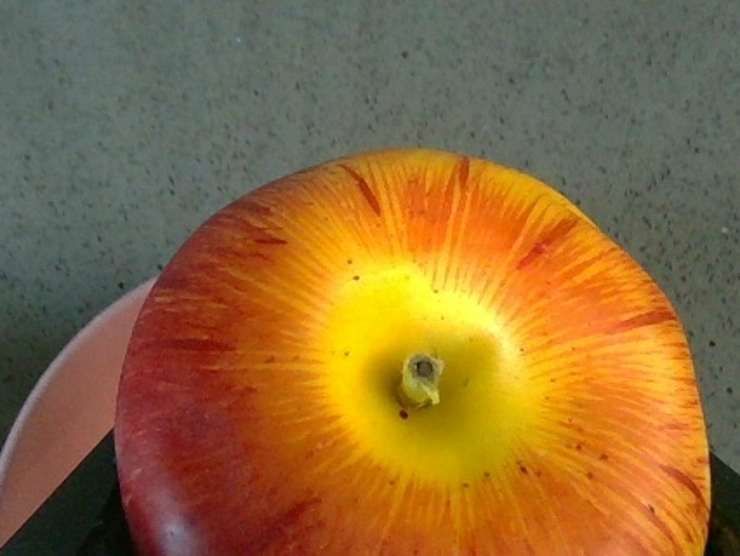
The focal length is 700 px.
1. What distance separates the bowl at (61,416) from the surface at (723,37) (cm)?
The distance is about 32 centimeters.
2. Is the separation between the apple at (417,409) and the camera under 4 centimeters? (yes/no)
no
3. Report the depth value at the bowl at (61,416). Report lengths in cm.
Maybe 15 centimeters.
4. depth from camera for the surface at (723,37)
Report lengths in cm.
That's 33 centimeters.
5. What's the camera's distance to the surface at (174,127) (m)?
It's about 0.27 meters away.
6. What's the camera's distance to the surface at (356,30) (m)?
About 0.31 meters.
